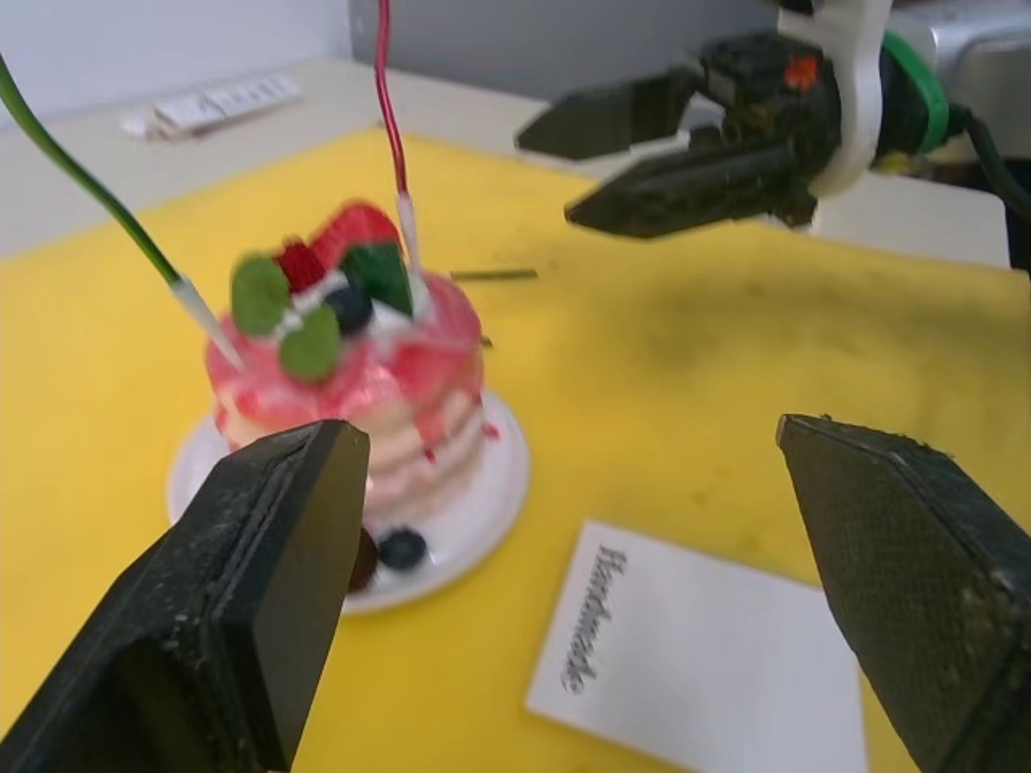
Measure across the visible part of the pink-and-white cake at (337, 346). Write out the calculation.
Actual size: about 8.4 cm
Edge pixels: (234, 291), (482, 423)
Size in the image = sqrt((482 - 234)^2 + (423 - 291)^2) = 281 px
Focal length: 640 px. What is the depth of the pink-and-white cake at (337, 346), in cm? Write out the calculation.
Depth = focal length * actual size / size in the image = 640 * 8.4 / 281 = 19.1 cm
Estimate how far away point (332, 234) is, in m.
0.200
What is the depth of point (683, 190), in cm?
20.6
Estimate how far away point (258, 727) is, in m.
0.061
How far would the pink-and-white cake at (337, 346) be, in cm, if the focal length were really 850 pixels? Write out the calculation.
Depth = focal length * actual size / size in the image = 850 * 8.4 / 281 = 25.4 cm
